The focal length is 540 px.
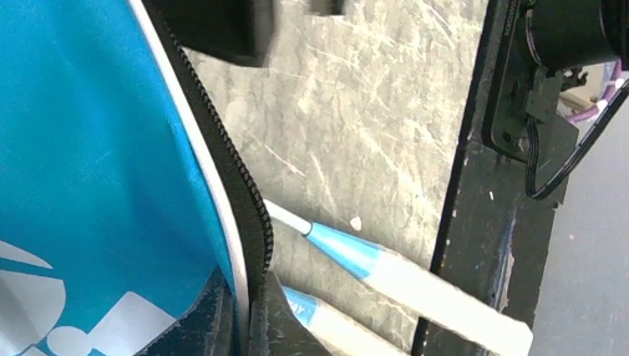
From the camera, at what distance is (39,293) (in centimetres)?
19.1

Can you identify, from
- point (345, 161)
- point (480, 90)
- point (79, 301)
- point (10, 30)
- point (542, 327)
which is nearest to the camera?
point (10, 30)

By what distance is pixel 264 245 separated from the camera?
12.9cm

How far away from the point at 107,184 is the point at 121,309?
0.05 meters

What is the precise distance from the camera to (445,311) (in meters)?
0.36

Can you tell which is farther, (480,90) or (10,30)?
(480,90)

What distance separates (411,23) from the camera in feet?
1.20

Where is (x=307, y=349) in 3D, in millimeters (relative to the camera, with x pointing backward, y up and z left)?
(-88, -28, 1)

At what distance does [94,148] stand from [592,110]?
43.7 centimetres

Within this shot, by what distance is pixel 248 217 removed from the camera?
0.406ft

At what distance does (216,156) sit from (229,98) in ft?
0.56

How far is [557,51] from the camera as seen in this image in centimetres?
40.1

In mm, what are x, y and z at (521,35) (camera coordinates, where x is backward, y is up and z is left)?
(-413, 104, -151)

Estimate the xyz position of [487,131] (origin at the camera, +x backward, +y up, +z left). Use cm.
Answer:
(-40.0, 3.3, -12.4)

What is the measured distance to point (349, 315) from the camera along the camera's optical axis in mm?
336

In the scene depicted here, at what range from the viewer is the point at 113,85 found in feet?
0.48

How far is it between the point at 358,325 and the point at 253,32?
0.758ft

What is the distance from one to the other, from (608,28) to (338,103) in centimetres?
18.8

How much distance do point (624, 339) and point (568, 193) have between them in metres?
0.18

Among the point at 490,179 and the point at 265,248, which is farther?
the point at 490,179

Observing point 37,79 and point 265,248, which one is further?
point 37,79

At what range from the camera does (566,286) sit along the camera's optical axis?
0.47 m

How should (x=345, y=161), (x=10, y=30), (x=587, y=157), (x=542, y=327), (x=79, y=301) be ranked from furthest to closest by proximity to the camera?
(x=587, y=157)
(x=542, y=327)
(x=345, y=161)
(x=79, y=301)
(x=10, y=30)
